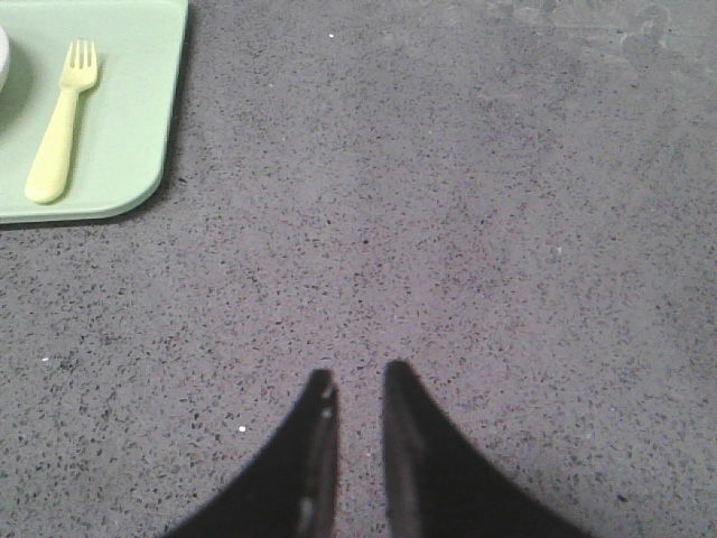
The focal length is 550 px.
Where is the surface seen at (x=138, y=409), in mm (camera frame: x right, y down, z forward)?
(-100, 71, 257)

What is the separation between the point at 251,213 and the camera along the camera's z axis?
0.334 meters

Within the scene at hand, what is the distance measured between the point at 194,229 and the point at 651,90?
352mm

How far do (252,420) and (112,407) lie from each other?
6.6cm

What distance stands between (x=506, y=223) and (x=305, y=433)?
0.892ft

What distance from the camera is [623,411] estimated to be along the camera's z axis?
26.3 cm

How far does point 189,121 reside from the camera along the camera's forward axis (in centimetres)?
38.5

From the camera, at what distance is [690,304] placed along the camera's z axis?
301 millimetres

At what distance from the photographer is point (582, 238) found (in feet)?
1.078

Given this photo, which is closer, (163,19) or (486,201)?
(486,201)

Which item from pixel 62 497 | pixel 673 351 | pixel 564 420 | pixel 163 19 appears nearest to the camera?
pixel 62 497

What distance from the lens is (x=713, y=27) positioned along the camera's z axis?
0.483 m

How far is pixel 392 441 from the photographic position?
109 millimetres

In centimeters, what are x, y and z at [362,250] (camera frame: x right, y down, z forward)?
(0.4, -0.3, 31.9)

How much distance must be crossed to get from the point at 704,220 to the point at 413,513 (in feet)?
1.092

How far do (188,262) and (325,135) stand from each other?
0.439 ft

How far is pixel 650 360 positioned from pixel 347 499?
0.544ft

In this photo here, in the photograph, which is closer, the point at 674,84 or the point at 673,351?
the point at 673,351

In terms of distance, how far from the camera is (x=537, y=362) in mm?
278

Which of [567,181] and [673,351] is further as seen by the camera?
[567,181]

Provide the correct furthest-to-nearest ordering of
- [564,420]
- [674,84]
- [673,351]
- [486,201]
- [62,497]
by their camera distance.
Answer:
[674,84] > [486,201] > [673,351] > [564,420] > [62,497]

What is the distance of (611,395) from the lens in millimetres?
268

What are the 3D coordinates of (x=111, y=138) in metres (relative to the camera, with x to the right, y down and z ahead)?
(-0.162, -0.078, 0.370)
